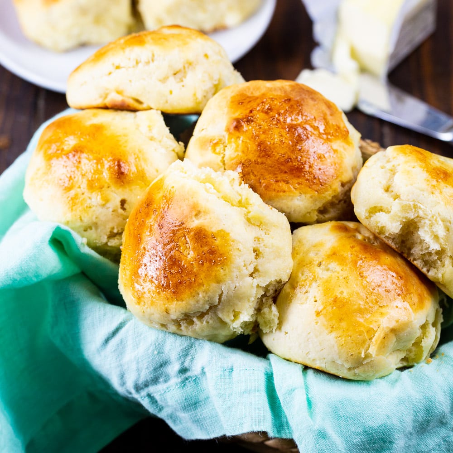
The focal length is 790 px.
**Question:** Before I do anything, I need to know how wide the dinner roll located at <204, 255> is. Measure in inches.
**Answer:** 2.5 in or so.

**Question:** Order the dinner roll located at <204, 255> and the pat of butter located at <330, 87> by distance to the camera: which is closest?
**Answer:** It looks like the dinner roll is nearer.

